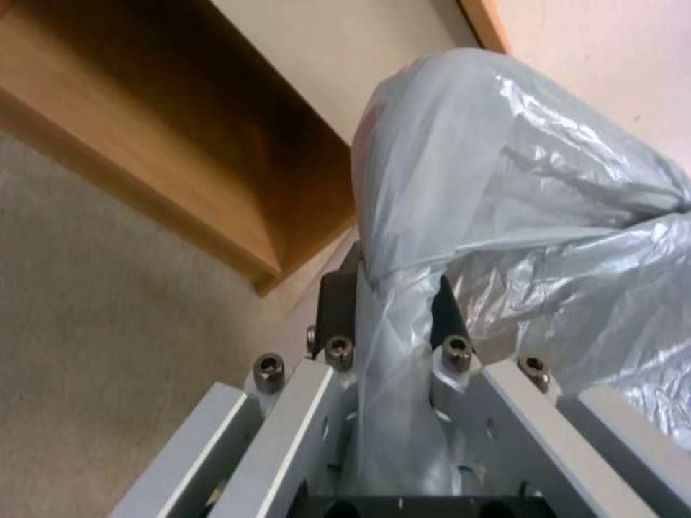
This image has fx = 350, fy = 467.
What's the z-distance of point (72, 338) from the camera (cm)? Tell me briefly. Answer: Point (72, 338) lies at roughly 37.4 cm from the camera.
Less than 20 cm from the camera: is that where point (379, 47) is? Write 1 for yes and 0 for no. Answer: 0
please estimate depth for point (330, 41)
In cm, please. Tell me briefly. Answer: The distance from the camera to point (330, 41) is 30.1 cm.
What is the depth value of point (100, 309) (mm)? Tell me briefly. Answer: The distance from the camera to point (100, 309) is 403 mm.
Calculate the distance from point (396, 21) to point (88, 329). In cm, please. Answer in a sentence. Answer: Taking depth into account, point (396, 21) and point (88, 329) are 40.1 cm apart.
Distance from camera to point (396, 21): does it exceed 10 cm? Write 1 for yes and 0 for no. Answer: 1
